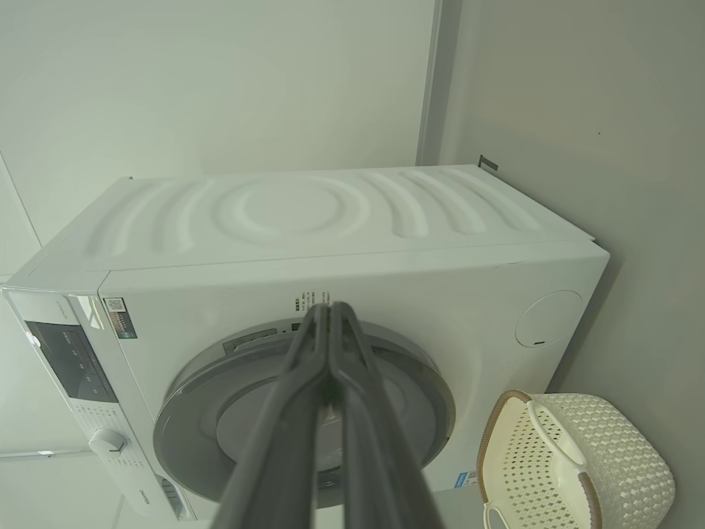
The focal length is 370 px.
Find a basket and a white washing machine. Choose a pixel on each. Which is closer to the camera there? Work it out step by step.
Basket: pixel (550, 485), depth: about 66.7 cm
White washing machine: pixel (160, 298), depth: about 44.2 cm
Comparison: 44.2 < 66.7
Answer: white washing machine
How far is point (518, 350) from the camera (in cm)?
58.4
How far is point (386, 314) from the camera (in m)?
0.505
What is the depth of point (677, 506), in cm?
44.2
